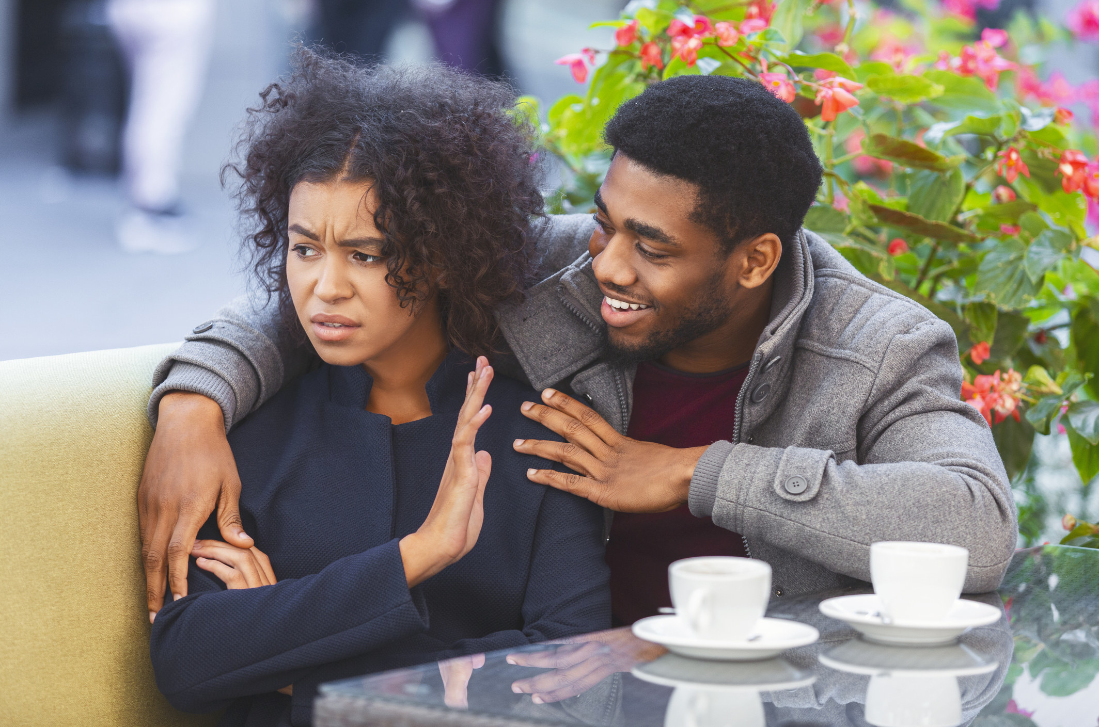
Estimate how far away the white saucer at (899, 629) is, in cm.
451.7
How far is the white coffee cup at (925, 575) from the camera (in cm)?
449.7
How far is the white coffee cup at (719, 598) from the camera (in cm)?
443.3
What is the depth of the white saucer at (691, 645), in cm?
445.3
